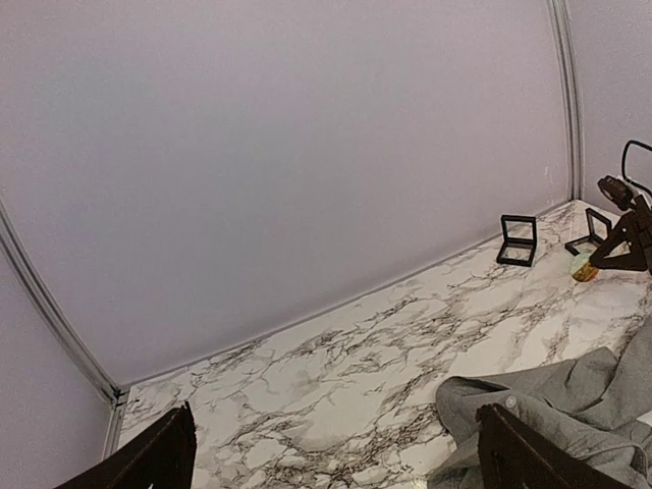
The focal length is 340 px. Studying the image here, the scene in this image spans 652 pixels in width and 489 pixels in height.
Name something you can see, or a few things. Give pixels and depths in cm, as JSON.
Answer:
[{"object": "brooch", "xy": [583, 267], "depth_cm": 38.2}]

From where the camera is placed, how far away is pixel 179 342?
23.66 inches

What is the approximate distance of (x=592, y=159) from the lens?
66.2cm

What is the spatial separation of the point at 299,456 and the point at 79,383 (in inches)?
18.65

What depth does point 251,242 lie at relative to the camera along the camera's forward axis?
22.55 inches

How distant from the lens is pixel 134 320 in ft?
1.838

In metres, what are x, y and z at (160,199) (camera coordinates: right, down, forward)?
(-0.278, -0.083, 0.503)

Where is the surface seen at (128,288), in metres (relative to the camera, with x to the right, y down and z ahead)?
(-0.363, 0.068, 0.536)

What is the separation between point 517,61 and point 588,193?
394 millimetres

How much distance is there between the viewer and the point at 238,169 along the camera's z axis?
52.3 cm

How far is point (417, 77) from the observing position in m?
0.543

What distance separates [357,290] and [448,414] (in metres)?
0.345

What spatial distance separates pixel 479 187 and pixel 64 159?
2.538 ft

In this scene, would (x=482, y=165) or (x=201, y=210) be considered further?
(x=482, y=165)

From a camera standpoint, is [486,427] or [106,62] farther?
[106,62]

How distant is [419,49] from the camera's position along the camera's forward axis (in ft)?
1.717

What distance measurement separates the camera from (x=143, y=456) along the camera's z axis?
6.4 centimetres

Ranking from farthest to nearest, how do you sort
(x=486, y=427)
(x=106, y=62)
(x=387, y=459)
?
(x=106, y=62)
(x=387, y=459)
(x=486, y=427)
